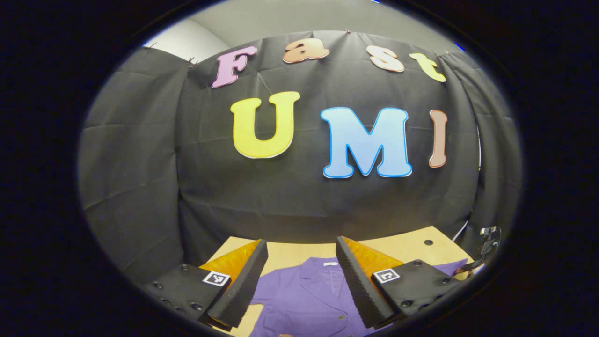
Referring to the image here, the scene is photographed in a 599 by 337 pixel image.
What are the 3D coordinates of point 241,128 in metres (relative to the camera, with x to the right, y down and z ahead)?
(-0.307, -0.257, 0.715)

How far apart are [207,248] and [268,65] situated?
154.2 centimetres

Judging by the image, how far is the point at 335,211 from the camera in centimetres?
66.0

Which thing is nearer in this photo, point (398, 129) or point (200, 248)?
point (398, 129)

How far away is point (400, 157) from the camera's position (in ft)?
1.861

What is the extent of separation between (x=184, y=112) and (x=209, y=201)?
756 millimetres

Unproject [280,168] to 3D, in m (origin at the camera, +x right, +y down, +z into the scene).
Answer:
(-0.089, -0.020, 0.692)

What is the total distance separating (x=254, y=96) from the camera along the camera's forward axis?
2.267ft

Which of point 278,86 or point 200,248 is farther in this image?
point 200,248

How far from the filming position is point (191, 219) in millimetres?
853

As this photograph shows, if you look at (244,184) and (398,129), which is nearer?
(398,129)

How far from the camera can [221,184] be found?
76.1 centimetres

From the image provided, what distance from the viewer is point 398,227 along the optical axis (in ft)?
2.088

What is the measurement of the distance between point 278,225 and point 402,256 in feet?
2.149

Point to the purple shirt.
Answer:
(309,299)

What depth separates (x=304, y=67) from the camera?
0.619 m

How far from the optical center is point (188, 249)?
0.806m

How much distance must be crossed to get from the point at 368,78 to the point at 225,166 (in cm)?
90.8
